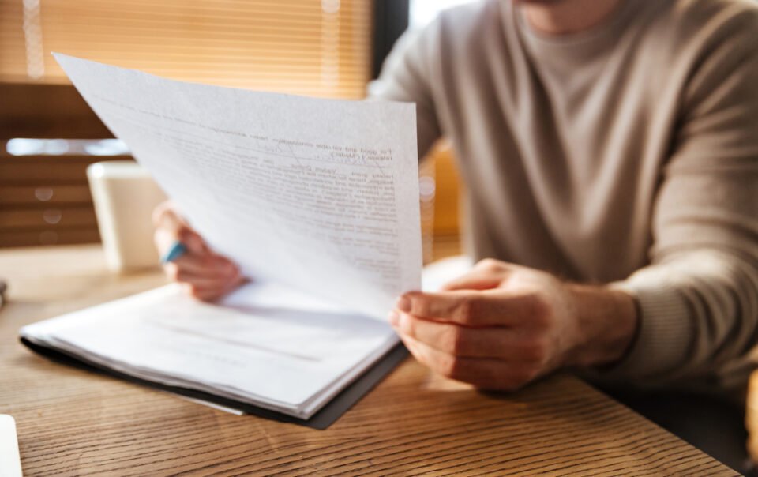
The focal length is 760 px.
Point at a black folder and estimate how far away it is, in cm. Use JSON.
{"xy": [314, 420], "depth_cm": 45.8}
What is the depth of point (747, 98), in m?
0.708
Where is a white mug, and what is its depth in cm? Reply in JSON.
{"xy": [125, 212], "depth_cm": 75.5}
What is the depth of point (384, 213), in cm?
46.3
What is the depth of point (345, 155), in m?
0.441
